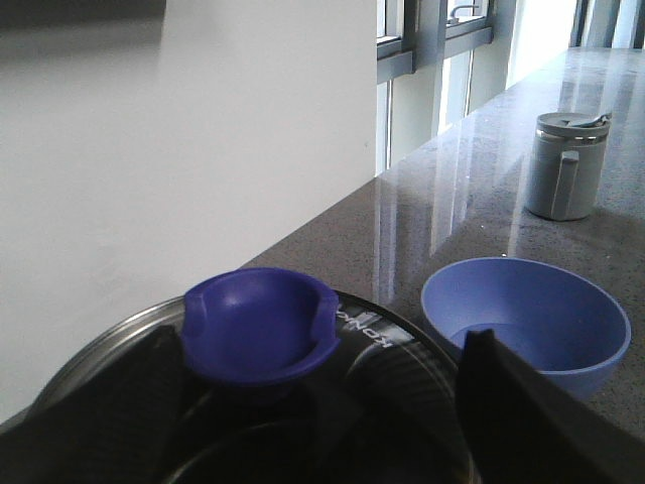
Align with the bowl at [258, 328]: left or right?
Answer: Left.
How far is the bowl at [258, 328] beyond where the jaws currently end, along the gripper axis (cm)?
Answer: Around 5.9 centimetres.
